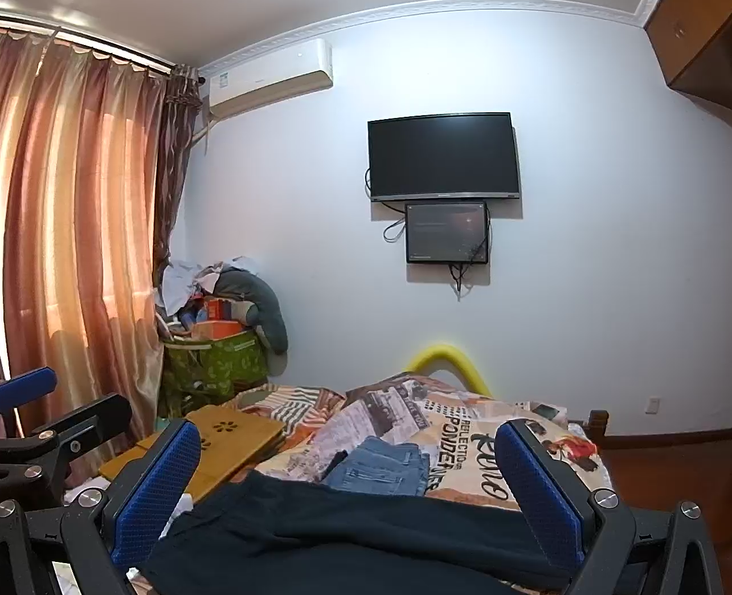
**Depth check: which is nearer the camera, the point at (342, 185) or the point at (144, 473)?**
the point at (144, 473)

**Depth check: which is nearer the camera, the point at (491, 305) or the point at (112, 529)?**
the point at (112, 529)

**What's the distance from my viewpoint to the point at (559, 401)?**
about 1.55 meters

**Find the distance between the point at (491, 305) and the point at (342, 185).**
about 0.97 meters

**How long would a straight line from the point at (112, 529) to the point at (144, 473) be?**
about 0.02 meters

